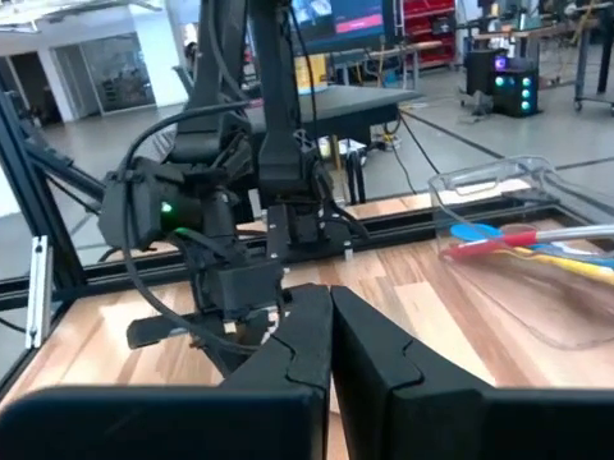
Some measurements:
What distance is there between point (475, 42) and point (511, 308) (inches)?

207.2in

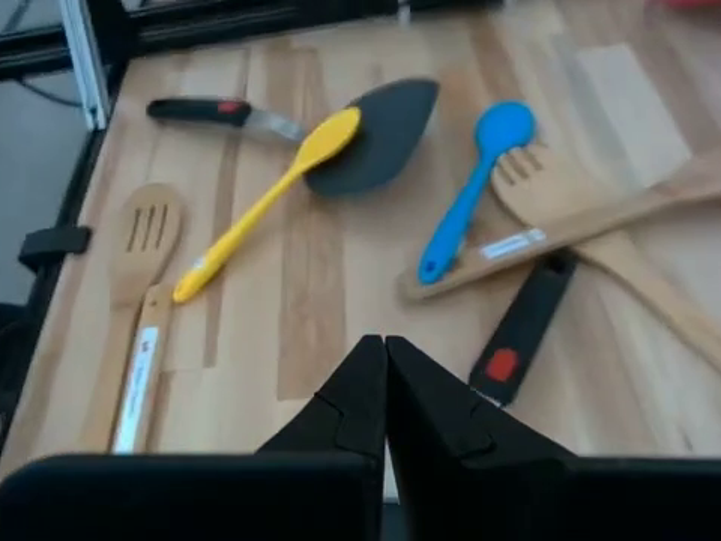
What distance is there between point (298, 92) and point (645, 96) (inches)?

11.8in

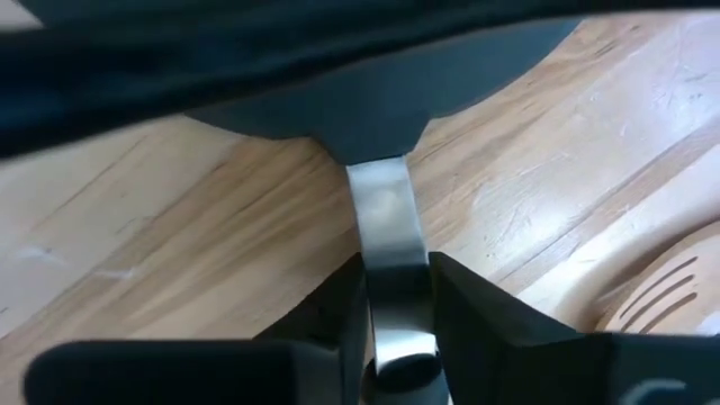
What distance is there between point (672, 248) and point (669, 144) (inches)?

1.5in

